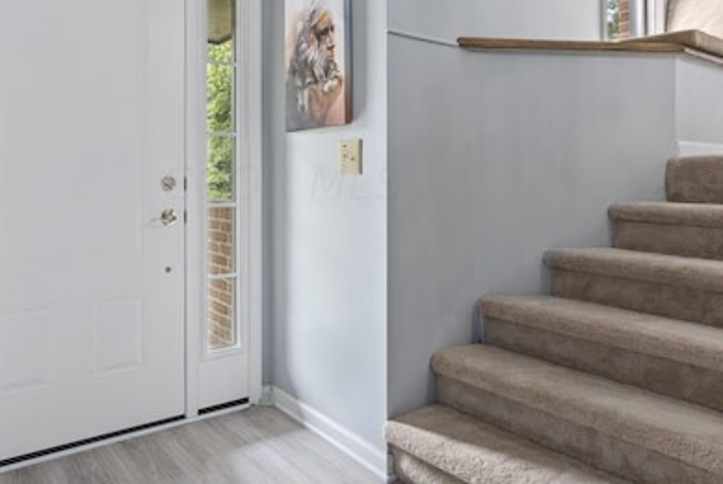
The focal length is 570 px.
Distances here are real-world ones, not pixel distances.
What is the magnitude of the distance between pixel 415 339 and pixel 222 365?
904 millimetres

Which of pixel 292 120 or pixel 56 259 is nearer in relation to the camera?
pixel 56 259

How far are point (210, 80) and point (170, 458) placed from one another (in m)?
1.52

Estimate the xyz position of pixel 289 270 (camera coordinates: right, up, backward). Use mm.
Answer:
(-331, -123, -2536)

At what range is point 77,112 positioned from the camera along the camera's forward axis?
6.48 feet

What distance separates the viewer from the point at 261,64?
2.46 metres

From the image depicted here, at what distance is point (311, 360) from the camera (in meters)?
2.44

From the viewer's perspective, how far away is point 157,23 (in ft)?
7.02

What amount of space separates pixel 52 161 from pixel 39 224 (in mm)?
236

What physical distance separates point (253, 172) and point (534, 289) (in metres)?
1.26

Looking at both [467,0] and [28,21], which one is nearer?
[28,21]

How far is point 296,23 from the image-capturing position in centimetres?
229

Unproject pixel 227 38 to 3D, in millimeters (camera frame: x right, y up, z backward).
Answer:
(-590, 898, -2379)

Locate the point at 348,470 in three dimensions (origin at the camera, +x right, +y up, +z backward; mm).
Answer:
(-62, -811, -2164)

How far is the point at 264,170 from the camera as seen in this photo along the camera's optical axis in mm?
2566

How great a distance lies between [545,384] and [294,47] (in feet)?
5.09

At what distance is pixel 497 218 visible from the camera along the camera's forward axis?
89.7 inches

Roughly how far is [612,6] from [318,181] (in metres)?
2.28

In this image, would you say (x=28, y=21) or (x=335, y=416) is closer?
(x=28, y=21)

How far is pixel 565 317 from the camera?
6.63 feet

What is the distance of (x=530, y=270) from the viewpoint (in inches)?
94.1
